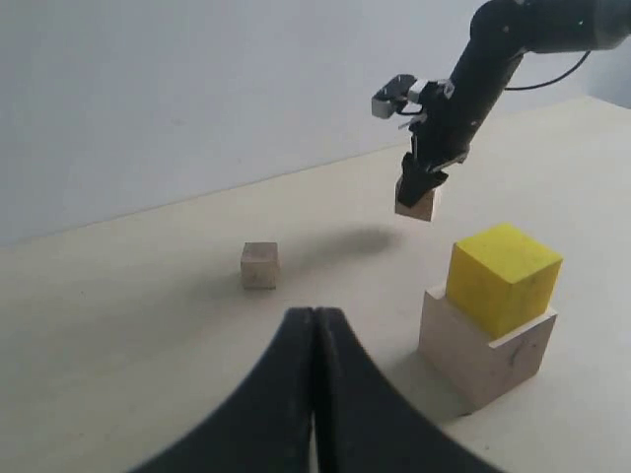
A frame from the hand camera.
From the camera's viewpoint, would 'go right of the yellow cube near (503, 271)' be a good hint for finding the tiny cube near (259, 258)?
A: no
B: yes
A

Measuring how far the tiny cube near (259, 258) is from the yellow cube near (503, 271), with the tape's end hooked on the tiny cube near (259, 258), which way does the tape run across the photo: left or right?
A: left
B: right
B

